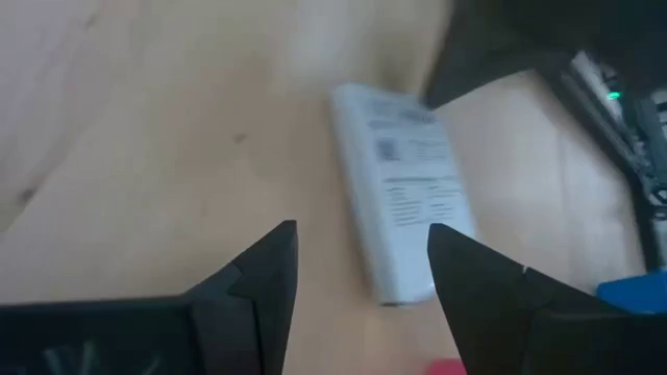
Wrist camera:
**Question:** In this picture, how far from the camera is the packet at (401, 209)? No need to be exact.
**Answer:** Along the camera's viewing axis, the packet at (401, 209) is 18 cm out.

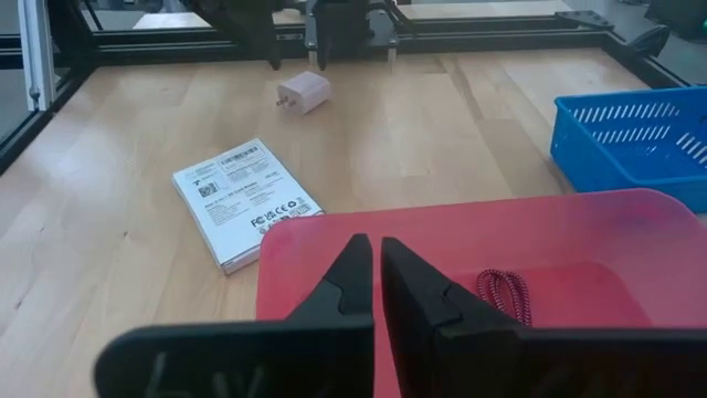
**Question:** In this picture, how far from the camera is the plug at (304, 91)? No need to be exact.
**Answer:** Along the camera's viewing axis, the plug at (304, 91) is 39 cm out.

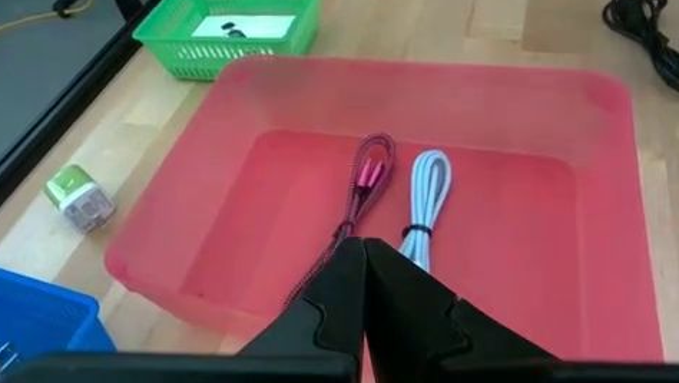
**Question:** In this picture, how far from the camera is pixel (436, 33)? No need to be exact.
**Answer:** Along the camera's viewing axis, pixel (436, 33) is 43 cm out.

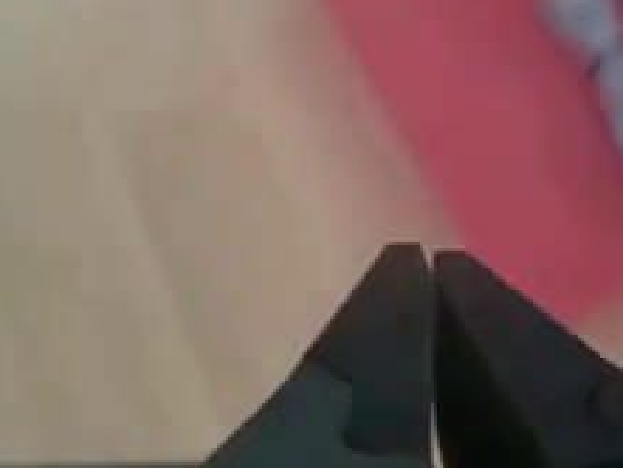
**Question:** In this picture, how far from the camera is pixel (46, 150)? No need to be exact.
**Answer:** Along the camera's viewing axis, pixel (46, 150) is 29 cm out.

